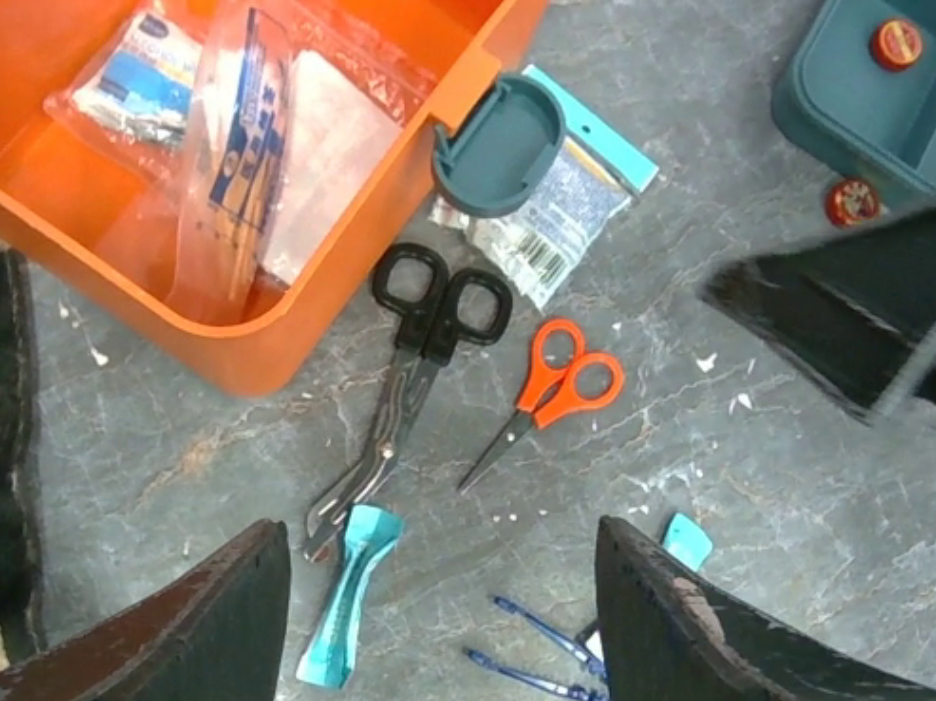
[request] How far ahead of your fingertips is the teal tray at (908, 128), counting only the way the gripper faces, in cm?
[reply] 30.5 cm
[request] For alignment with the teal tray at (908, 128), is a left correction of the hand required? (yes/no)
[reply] No
